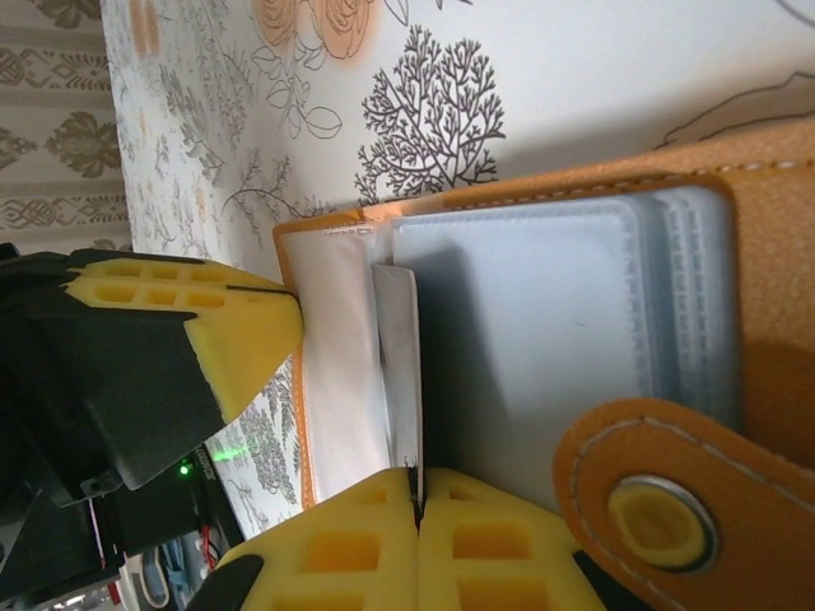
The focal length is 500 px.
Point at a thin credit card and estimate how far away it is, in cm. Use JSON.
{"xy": [403, 368], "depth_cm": 9.6}
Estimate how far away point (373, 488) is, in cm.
8.2
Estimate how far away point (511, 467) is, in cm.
8.2
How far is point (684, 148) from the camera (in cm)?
5.7
